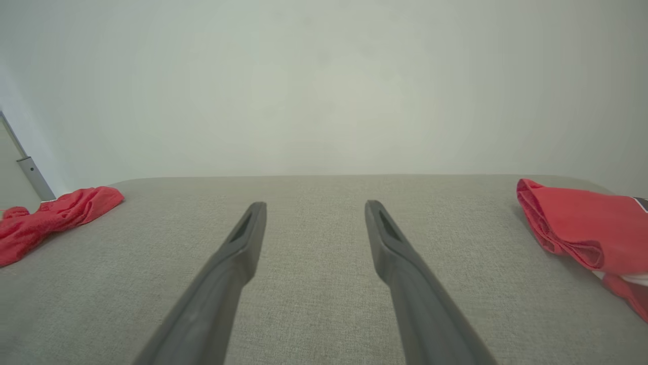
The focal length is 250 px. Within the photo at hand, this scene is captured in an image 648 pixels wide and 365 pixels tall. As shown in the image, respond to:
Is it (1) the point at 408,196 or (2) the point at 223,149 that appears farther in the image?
(2) the point at 223,149

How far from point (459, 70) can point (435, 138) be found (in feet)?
0.48

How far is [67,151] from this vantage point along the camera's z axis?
87.7 cm

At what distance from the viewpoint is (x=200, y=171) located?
79.3 centimetres

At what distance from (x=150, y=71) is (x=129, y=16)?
0.444 feet

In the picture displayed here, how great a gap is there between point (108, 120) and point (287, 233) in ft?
2.81

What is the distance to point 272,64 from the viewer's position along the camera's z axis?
1.959 feet

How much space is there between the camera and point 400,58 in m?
0.53

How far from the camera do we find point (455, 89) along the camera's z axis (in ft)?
1.75

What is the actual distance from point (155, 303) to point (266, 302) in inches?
4.37

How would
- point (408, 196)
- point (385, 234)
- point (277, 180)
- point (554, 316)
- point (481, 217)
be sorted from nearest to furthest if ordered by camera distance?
point (385, 234) < point (554, 316) < point (481, 217) < point (408, 196) < point (277, 180)

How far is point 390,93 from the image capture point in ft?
1.86

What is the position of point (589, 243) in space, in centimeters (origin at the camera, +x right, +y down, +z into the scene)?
(22.9, 3.7, 20.2)

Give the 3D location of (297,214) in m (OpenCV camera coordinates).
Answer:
(-0.035, 0.018, 0.339)

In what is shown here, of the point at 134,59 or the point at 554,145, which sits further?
the point at 134,59

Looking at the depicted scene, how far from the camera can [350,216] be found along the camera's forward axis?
0.32 m

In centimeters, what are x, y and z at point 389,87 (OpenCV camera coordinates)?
(15.0, -25.8, 56.2)

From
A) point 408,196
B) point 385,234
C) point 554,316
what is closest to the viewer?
point 385,234

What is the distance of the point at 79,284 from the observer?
0.26 meters

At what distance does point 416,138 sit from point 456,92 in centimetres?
12.6

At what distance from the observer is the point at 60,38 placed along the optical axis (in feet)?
2.26

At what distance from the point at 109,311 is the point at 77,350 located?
3.8 cm
